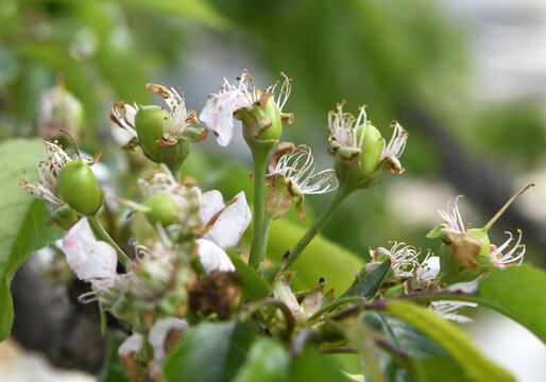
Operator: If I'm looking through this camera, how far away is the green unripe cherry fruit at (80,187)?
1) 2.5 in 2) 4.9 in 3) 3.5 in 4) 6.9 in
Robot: 2) 4.9 in
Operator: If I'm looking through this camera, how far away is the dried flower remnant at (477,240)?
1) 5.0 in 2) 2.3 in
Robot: 1) 5.0 in
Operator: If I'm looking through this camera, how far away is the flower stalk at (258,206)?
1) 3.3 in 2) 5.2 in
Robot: 2) 5.2 in
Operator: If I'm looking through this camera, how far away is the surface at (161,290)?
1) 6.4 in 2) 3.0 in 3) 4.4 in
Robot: 3) 4.4 in
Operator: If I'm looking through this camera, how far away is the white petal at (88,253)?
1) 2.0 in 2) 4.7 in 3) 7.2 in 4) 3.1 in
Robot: 2) 4.7 in
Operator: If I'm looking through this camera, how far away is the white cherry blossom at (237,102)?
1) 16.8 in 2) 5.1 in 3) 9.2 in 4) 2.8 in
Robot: 2) 5.1 in
